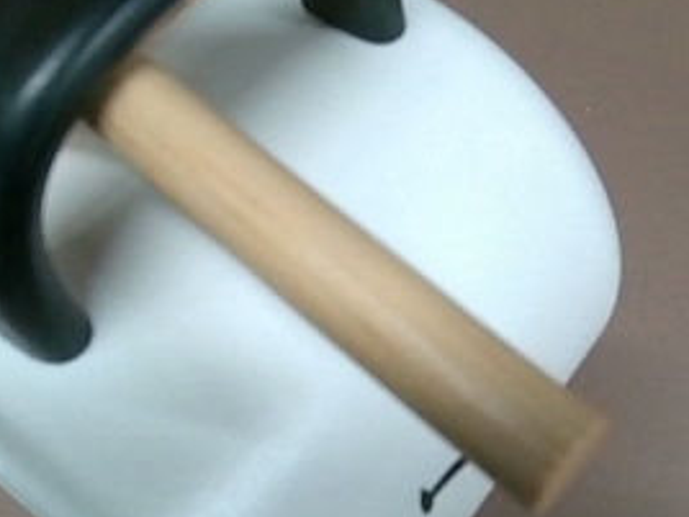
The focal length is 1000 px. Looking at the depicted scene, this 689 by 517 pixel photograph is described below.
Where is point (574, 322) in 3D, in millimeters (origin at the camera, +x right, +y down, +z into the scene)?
(34, 9, 145)

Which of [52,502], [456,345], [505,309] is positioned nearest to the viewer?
[456,345]

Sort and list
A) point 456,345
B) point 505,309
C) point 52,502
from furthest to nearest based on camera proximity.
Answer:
point 505,309 → point 52,502 → point 456,345

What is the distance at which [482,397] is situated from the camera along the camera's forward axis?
7.9 cm

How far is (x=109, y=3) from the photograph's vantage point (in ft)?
0.303

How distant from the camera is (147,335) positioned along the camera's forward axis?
11.6cm

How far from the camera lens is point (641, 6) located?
1.433 feet

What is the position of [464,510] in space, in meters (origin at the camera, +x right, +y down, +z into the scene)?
(0.017, 0.036, 0.140)

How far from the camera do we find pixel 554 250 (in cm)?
13.7

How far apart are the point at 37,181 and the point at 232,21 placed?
0.172ft

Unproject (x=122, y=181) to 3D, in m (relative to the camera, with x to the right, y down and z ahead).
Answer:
(-0.027, -0.010, 0.126)

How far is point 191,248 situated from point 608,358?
0.324 m

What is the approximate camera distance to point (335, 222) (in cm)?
8.8

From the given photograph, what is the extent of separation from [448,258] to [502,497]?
30.0 centimetres

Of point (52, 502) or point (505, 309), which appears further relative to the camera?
point (505, 309)

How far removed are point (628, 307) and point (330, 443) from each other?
0.323 m

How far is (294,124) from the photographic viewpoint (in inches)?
5.02

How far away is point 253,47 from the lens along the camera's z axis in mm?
134

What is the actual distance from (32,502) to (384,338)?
0.050 meters

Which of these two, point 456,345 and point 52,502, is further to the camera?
point 52,502

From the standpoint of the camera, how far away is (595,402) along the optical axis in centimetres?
41.2

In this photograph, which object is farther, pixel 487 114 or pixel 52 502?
pixel 487 114

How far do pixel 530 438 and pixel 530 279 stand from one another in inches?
2.31
